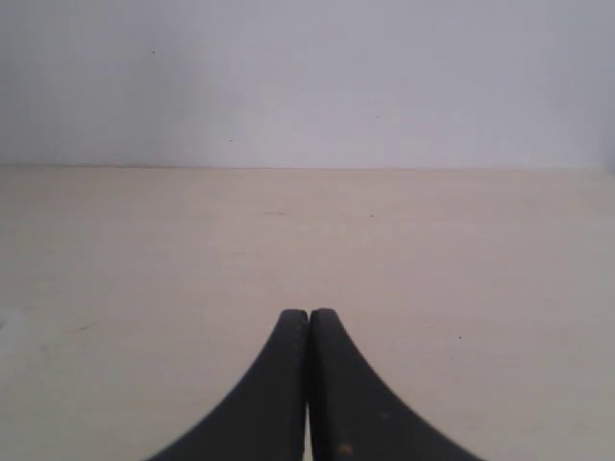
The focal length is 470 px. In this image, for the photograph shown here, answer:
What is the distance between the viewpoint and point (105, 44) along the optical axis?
613 millimetres

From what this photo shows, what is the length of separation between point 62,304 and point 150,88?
1.070 feet

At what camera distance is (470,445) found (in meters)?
0.31

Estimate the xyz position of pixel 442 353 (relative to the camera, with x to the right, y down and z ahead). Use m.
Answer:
(0.109, 0.114, 0.382)

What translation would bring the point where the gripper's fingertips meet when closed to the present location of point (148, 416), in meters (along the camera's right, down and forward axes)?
(-0.110, 0.111, 0.214)

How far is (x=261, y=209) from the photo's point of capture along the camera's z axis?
1.956ft

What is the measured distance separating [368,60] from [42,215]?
1.484 feet

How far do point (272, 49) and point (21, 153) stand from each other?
0.40 metres

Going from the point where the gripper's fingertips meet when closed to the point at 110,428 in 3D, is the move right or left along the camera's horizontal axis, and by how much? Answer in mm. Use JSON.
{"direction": "left", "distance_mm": 132}

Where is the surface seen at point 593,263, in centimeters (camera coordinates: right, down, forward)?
(29.9, 5.4, 49.8)

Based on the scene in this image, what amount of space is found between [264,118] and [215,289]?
11.64 inches

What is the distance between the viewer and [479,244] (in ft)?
1.73

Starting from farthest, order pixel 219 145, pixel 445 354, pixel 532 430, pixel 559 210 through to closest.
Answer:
pixel 219 145 → pixel 559 210 → pixel 445 354 → pixel 532 430

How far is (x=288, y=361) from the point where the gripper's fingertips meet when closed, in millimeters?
31

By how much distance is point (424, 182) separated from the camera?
0.67 meters

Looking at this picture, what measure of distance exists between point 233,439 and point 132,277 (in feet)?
1.45

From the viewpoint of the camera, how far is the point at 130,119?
2.189ft

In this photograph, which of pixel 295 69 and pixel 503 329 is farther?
pixel 295 69

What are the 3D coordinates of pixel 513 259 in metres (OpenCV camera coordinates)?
(0.218, 0.051, 0.501)

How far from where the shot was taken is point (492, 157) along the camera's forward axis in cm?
70.2

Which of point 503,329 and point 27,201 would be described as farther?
point 27,201

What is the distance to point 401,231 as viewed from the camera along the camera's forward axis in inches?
21.71

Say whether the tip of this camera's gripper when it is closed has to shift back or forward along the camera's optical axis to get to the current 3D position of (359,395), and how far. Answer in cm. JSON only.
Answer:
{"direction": "back", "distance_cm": 4.2}

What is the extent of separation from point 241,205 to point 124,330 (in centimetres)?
23.8

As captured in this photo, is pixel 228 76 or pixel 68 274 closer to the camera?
pixel 68 274

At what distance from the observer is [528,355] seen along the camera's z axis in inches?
15.05

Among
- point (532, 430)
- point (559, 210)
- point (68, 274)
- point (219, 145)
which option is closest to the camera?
point (532, 430)
